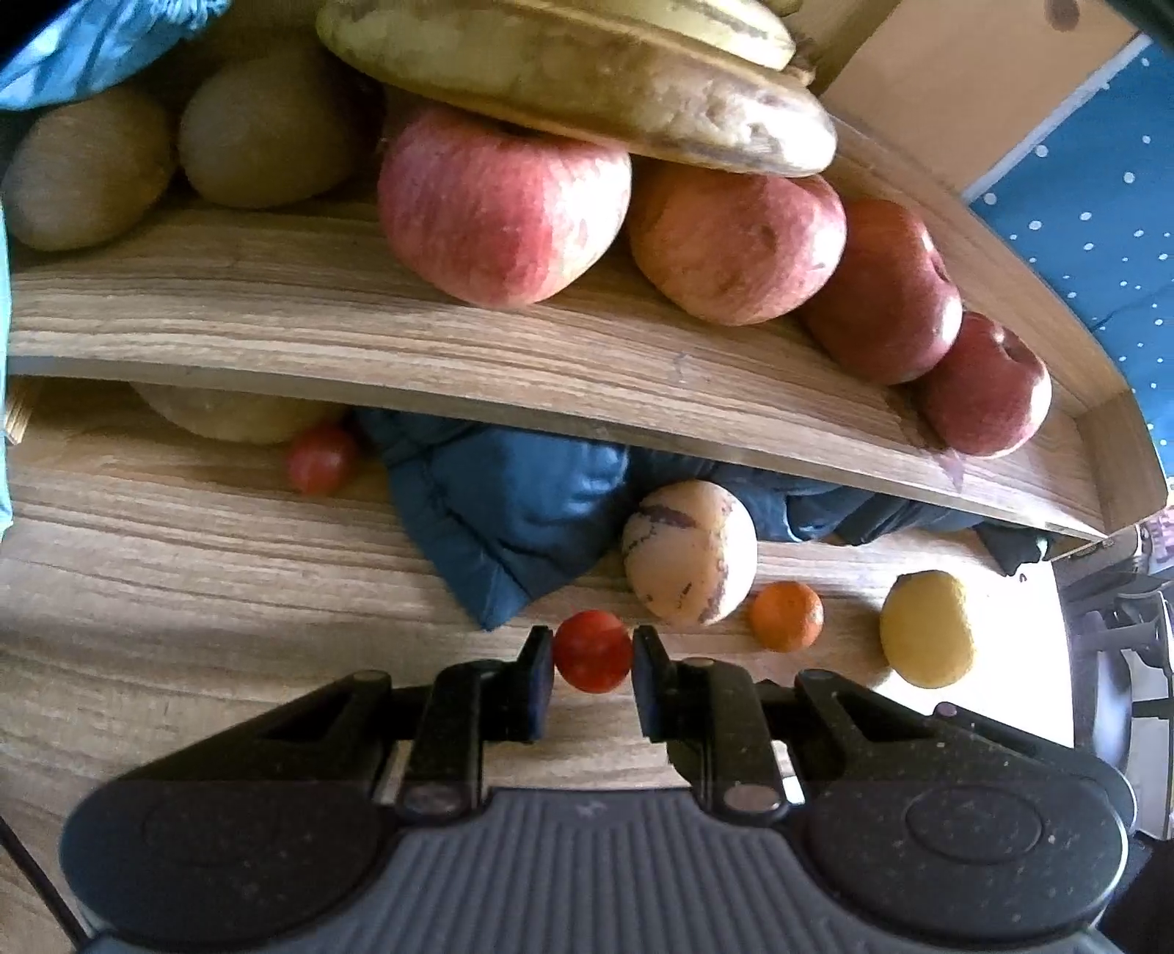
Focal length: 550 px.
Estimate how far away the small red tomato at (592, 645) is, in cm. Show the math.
Physical size ≈ 2.3 cm
Edges: (592, 610), (592, 693)
Size in the image = 693 - 610 = 83 px
Depth = focal length * physical size / size in the image = 550 * 2.3 / 83 = 15.2 cm
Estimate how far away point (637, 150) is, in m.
0.096
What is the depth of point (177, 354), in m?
0.107
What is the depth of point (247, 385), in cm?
11.9
